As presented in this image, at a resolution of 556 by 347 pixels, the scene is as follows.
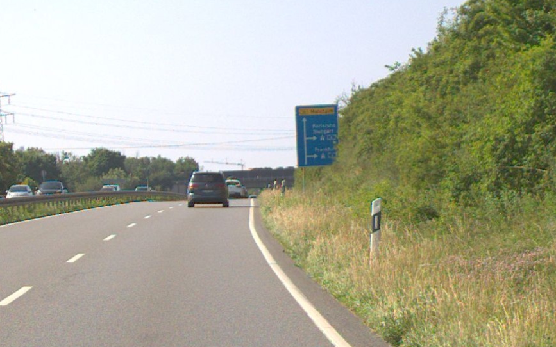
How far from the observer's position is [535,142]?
3736 cm

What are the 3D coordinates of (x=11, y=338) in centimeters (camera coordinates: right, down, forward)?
(-247, 153, 2032)

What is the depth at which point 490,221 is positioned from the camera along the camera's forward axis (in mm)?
38313

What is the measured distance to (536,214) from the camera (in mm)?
37002

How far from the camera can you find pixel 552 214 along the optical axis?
3570 cm

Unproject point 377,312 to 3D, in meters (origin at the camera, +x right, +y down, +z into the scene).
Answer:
(1.07, 1.49, 23.72)

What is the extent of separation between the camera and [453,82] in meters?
63.7

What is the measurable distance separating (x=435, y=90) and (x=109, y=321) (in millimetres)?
43174

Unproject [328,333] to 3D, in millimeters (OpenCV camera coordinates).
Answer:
(485, 1543, 21251)

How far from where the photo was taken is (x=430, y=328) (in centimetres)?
1930

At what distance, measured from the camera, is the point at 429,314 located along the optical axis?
19513mm

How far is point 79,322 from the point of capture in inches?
885

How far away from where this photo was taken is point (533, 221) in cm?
3533

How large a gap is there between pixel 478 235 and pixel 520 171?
2.15 m

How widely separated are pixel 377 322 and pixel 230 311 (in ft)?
7.10
